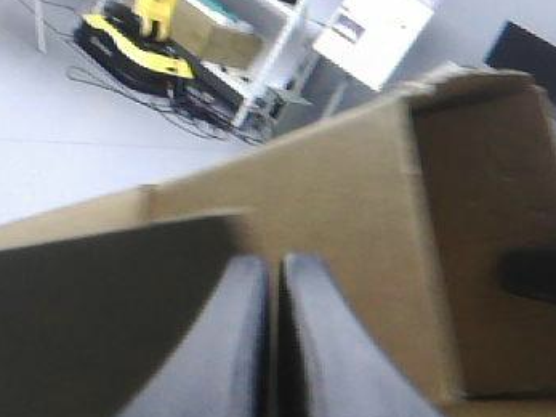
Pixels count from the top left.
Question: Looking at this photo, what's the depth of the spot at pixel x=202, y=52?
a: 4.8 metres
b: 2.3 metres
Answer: a

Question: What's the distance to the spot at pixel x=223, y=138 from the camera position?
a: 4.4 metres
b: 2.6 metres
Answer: a

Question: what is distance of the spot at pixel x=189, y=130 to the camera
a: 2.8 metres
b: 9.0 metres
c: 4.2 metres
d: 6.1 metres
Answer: c

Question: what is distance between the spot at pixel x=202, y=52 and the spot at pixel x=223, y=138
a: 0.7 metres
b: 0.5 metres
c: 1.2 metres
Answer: a

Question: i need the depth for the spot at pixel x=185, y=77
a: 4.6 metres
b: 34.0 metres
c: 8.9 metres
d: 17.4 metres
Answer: a

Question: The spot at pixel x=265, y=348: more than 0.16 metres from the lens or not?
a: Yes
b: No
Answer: b

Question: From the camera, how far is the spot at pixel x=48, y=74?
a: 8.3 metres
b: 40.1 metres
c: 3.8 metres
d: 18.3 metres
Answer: c

